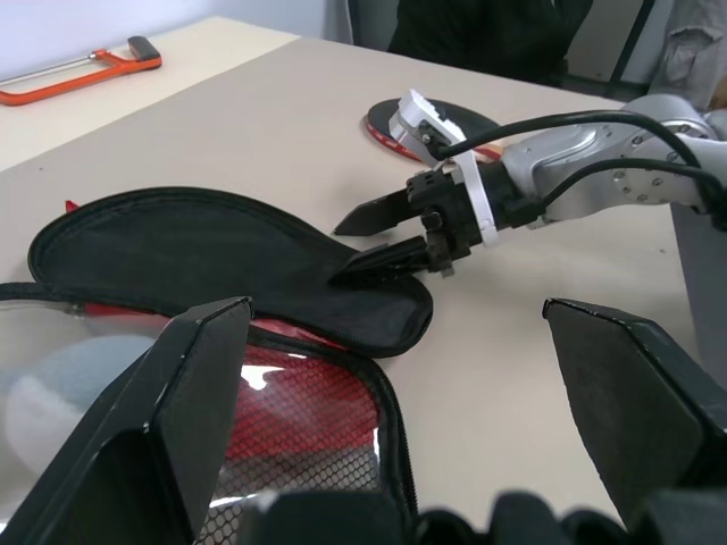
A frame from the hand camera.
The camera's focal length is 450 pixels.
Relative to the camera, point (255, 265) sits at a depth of 0.337 m.
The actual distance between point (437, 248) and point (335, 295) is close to 0.081 m.
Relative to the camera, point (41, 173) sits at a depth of 0.422 m.
